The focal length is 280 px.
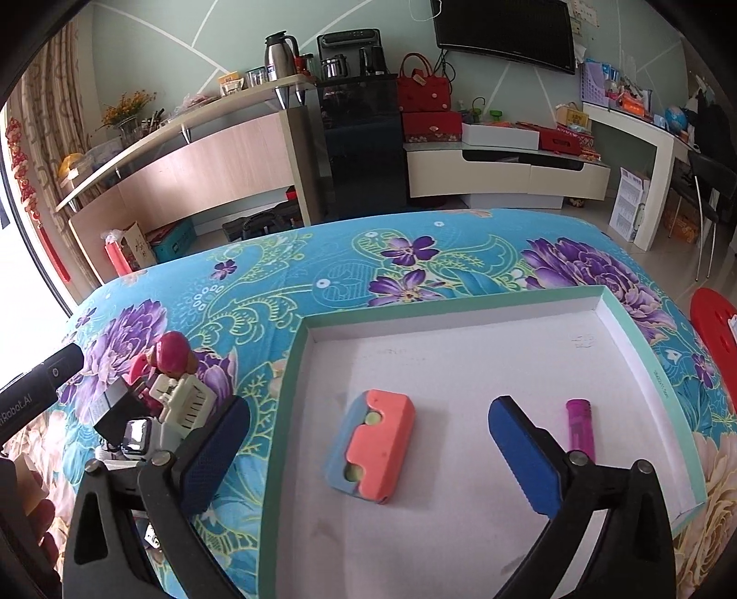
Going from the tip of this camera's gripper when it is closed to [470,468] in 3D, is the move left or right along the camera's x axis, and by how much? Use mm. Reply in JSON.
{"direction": "right", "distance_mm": 63}

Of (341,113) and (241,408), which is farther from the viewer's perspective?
(341,113)

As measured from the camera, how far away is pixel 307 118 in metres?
1.058

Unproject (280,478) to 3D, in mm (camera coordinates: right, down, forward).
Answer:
(-52, 98, 145)

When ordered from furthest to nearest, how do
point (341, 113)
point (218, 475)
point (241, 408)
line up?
1. point (341, 113)
2. point (241, 408)
3. point (218, 475)

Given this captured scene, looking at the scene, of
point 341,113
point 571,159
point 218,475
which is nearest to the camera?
point 218,475

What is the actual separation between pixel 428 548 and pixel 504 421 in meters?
0.096

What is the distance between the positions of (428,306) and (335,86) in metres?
1.081

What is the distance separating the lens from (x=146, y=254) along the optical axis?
3.733ft

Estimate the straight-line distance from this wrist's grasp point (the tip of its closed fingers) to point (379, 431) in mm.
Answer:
42

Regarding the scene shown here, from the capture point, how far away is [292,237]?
1.236 ft

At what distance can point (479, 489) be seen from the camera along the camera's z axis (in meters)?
0.137

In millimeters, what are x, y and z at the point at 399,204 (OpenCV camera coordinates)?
(148, -515, 1213)

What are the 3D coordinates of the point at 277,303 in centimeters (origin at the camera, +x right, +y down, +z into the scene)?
(-9.5, -1.4, 28.8)

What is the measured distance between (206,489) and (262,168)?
1.448m

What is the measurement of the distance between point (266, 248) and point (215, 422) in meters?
0.321

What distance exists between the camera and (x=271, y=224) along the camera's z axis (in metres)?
1.031

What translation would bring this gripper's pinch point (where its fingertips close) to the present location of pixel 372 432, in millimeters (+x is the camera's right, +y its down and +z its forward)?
(2, 32, 29)

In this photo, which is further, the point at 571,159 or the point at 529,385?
the point at 571,159

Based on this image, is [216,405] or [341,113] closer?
[216,405]

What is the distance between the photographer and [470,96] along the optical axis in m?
1.119

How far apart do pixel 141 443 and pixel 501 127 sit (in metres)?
1.557

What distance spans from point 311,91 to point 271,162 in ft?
1.356

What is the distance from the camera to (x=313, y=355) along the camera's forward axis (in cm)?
23.3

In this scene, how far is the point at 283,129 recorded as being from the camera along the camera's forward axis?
0.723 metres

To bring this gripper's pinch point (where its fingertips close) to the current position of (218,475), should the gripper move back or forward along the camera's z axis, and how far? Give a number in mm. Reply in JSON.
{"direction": "back", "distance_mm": 54}

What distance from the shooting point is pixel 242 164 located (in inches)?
45.52
